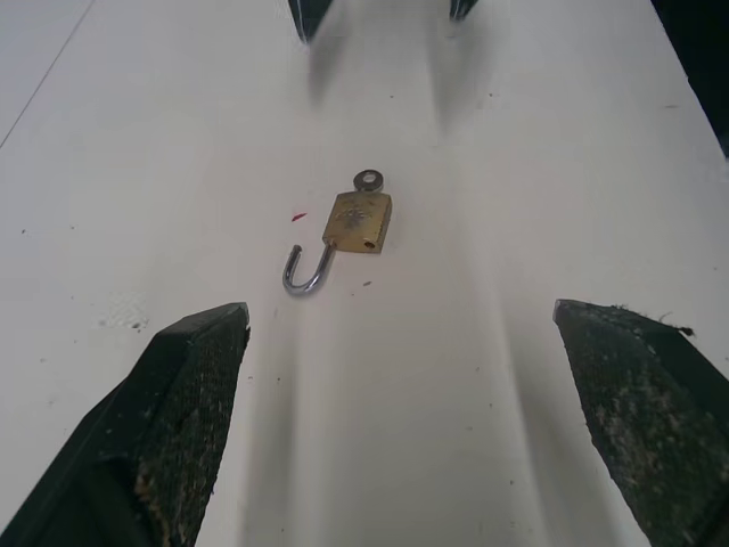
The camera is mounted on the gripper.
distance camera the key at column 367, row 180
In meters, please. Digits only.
0.192
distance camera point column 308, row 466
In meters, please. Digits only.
0.141
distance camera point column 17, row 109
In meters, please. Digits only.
0.297
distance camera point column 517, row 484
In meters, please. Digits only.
0.124
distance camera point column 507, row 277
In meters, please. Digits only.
0.155
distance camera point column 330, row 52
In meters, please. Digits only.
0.241
